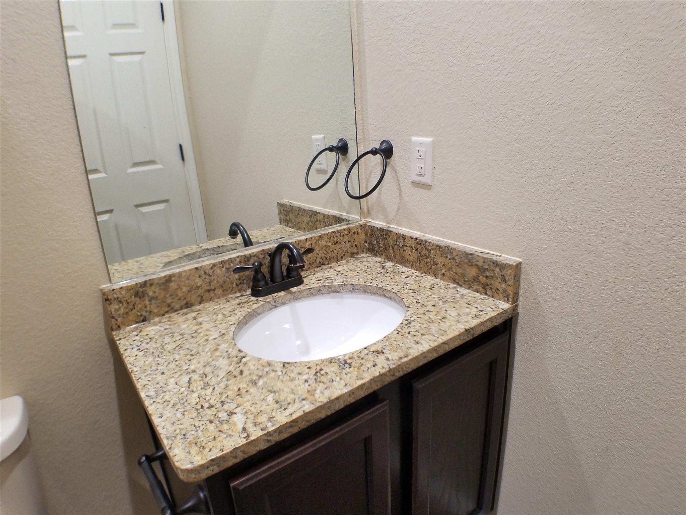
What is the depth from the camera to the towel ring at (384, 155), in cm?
141.7
